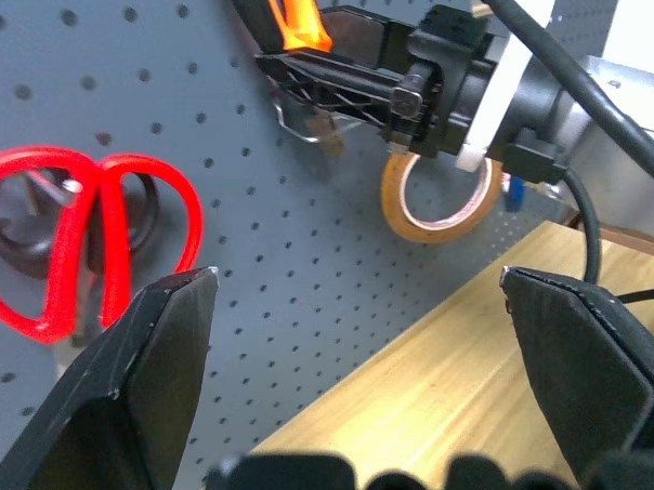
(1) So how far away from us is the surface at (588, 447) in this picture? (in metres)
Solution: 0.073 metres
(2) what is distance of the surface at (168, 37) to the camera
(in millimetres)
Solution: 207 millimetres
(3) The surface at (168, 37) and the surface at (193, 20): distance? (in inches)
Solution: 0.6 inches
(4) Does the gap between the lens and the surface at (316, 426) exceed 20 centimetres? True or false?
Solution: True
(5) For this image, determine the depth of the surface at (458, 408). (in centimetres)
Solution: 38.3 centimetres
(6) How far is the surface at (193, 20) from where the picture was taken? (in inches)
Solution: 8.3 inches
